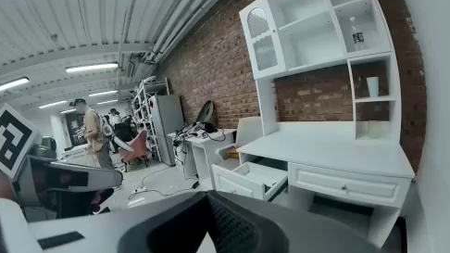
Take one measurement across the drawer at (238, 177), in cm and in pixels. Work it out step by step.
Real size ≈ 41.3 cm
Opposite edges: (212, 172), (282, 186)
Apparent size = √((282 − 212)² + (186 − 172)²) = 71 px
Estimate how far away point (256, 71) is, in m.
1.10
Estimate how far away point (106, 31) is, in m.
2.10
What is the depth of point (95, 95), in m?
4.29
